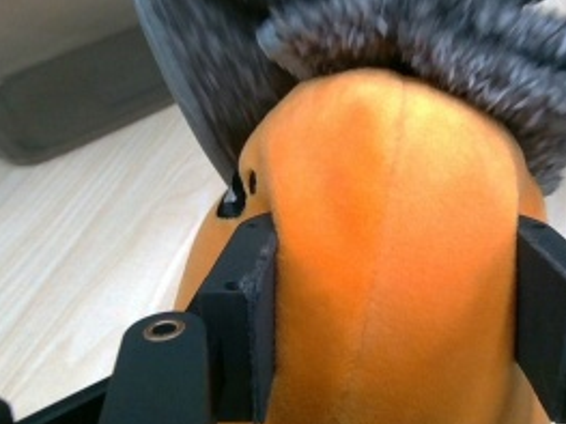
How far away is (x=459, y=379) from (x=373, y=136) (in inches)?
1.79

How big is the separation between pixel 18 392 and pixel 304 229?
197 millimetres

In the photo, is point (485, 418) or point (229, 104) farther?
point (229, 104)

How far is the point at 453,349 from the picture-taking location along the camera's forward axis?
0.253 ft

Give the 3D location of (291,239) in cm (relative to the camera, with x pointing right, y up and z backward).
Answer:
(0.2, -0.5, -8.5)

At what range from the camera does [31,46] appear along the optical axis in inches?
10.64

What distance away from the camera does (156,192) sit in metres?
0.289

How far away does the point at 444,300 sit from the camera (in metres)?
0.078

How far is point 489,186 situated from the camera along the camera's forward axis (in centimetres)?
8.2

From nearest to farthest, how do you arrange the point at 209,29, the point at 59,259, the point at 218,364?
the point at 218,364 → the point at 209,29 → the point at 59,259

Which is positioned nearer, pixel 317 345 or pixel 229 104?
pixel 317 345

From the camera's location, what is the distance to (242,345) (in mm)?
70

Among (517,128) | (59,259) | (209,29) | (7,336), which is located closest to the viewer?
(517,128)

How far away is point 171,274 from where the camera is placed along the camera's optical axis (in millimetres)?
249

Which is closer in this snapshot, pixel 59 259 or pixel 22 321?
pixel 22 321

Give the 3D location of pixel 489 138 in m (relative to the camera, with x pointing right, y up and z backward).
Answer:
(0.039, 0.014, -0.085)

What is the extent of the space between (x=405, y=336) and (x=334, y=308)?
13mm

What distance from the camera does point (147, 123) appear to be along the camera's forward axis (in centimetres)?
33.2

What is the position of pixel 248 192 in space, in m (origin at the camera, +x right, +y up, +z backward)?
(-0.007, 0.004, -0.105)

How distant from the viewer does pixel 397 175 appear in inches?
3.20

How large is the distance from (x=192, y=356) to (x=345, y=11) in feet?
0.260

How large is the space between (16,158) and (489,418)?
0.318m

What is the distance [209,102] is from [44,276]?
6.97 inches
